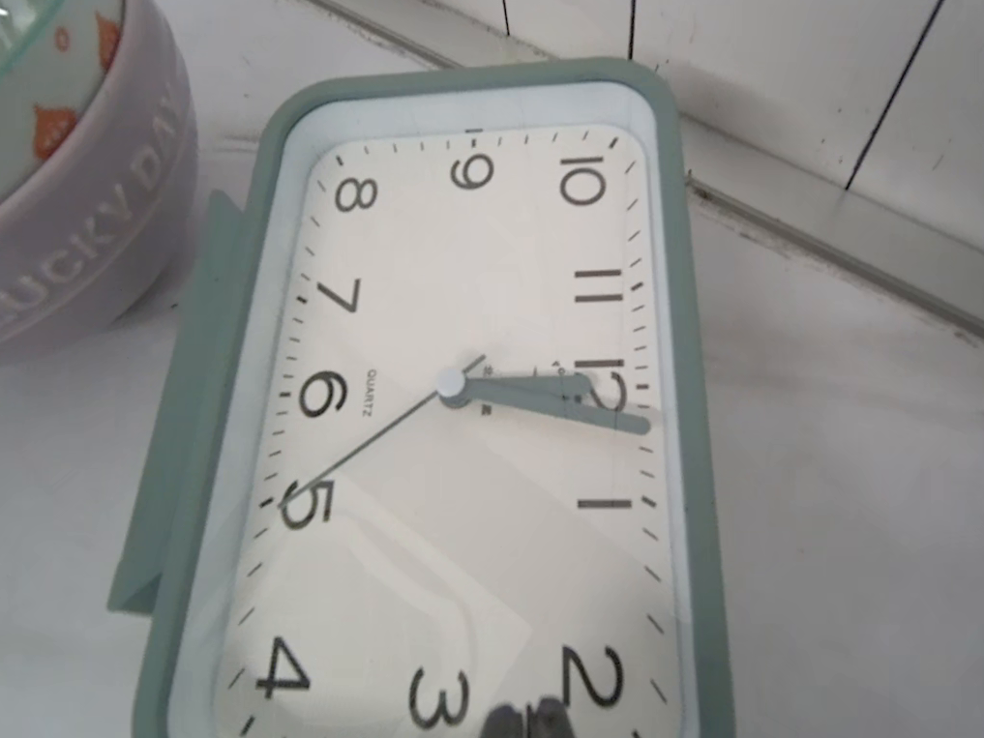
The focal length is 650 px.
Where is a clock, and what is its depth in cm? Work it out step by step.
Position in the image: (423, 527)
Endpoints: (139, 495), (709, 449)
Size in the image = √((709 − 139)² + (495 − 449)²) = 572 px
Physical size ≈ 11.2 cm
Distance from the camera = focal length × physical size ÷ size in the image = 650 × 11.2 ÷ 572 = 12.7 cm
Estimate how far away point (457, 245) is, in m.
0.149
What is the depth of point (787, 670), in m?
0.138
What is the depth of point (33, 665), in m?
0.153
